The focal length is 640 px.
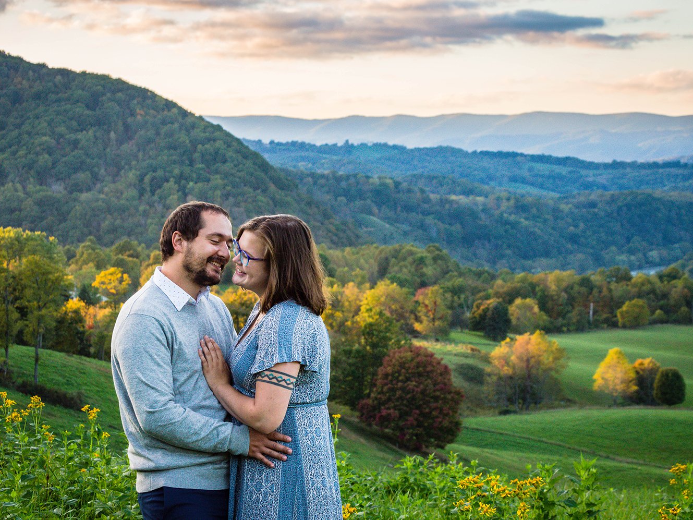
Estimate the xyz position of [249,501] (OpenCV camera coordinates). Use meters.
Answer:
(-0.44, 1.11, 2.92)

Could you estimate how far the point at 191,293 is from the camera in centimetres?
310

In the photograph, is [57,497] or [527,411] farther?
[527,411]

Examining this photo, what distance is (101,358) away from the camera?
110ft

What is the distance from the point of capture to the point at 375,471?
5.32 meters

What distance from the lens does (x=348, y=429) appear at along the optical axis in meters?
29.3

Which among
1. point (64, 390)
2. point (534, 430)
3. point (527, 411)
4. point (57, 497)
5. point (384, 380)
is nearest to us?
point (57, 497)

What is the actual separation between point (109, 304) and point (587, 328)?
5634cm

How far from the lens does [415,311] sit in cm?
6720

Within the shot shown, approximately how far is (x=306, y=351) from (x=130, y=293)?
176 feet

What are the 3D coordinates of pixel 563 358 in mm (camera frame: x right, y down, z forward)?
(18866, 8579, 55506)

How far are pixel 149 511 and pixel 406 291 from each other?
64.7 metres

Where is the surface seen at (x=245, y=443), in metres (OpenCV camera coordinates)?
(-0.45, 0.83, 2.88)

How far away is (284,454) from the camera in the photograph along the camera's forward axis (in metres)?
2.93

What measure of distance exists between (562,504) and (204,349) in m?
2.33

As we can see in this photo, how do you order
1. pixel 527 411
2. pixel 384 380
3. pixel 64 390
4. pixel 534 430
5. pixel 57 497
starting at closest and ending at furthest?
pixel 57 497, pixel 64 390, pixel 384 380, pixel 534 430, pixel 527 411

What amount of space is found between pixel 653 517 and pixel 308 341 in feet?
11.9

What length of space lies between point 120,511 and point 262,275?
1.81 metres

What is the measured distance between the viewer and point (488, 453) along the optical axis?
2779 centimetres

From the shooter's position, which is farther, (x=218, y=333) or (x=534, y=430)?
(x=534, y=430)

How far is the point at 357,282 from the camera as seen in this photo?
233 ft

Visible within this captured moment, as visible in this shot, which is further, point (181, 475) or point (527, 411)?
point (527, 411)

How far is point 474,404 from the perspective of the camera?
47393mm
